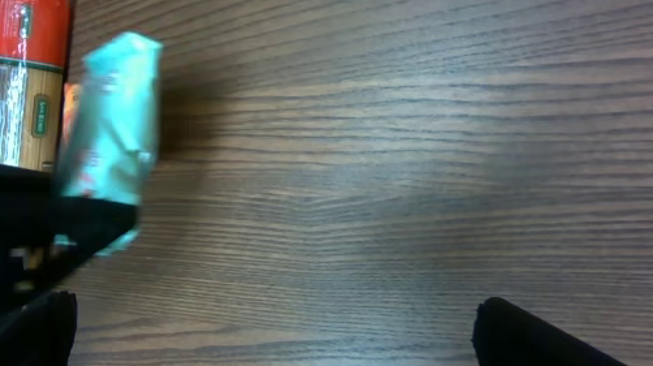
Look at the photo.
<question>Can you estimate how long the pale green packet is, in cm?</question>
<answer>8.8</answer>
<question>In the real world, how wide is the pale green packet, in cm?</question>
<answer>4.2</answer>
